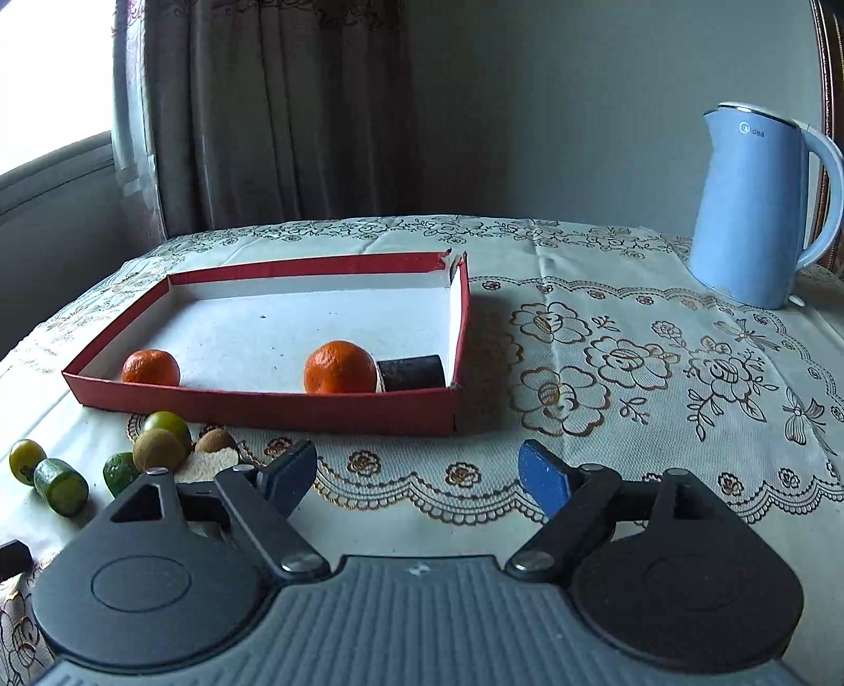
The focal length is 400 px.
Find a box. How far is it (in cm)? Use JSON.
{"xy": [241, 330], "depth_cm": 32.0}
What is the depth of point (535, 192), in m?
1.04
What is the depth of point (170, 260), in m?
0.53
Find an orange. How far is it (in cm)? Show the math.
Location: (341, 365)
Opposite edges: (304, 367), (374, 366)
Apparent size = √((374 − 304)² + (367 − 366)²) = 70 px
True size ≈ 4.0 cm
Depth = focal length × true size ÷ apparent size = 400 × 4.0 ÷ 70 = 22.9 cm
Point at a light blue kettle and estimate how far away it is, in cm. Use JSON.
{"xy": [748, 253], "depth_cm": 31.3}
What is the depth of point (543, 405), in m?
0.23
